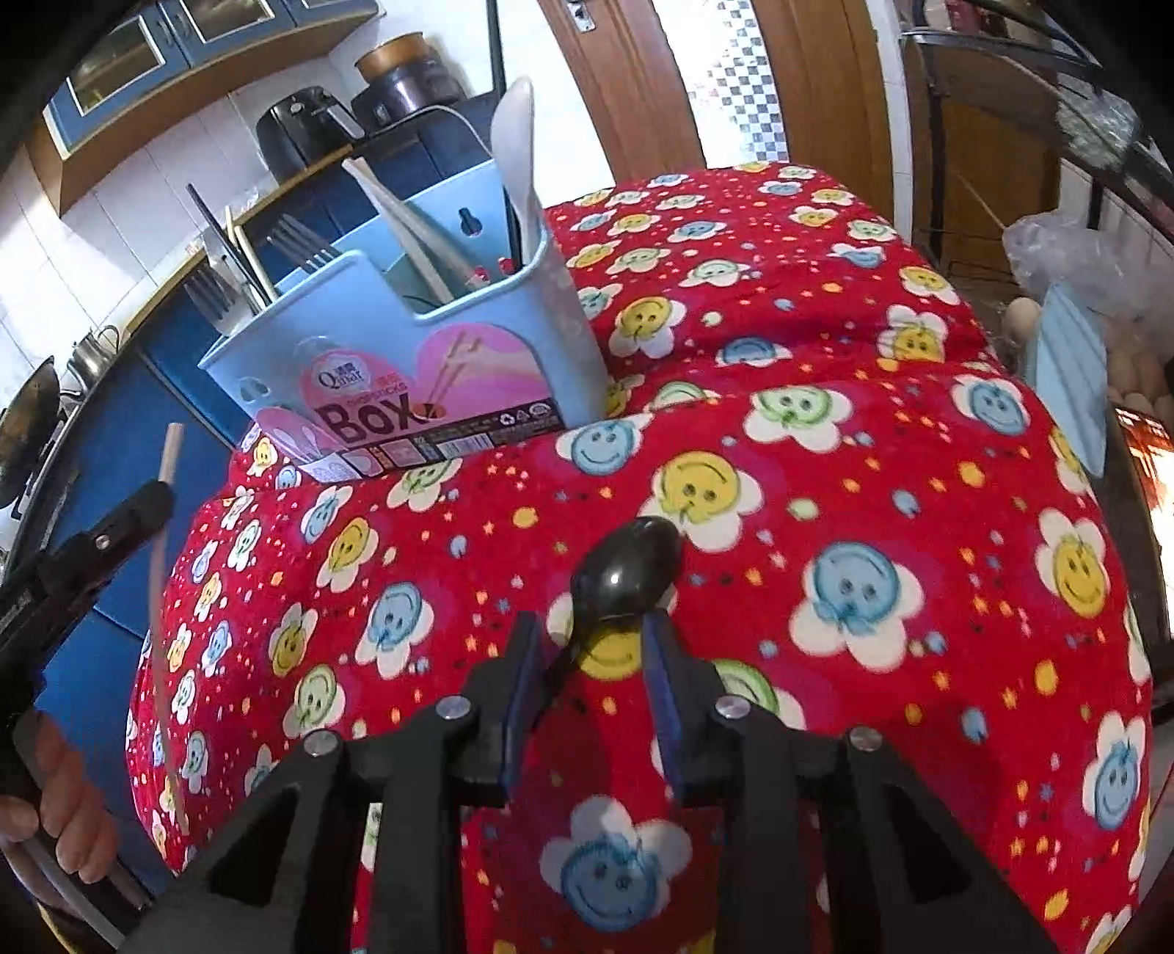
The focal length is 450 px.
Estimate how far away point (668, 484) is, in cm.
15.2
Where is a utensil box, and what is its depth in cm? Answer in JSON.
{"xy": [412, 368], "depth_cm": 16.2}
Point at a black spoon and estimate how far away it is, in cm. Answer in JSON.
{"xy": [628, 566], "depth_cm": 12.6}
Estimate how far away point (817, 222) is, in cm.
23.0
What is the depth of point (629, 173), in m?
1.098
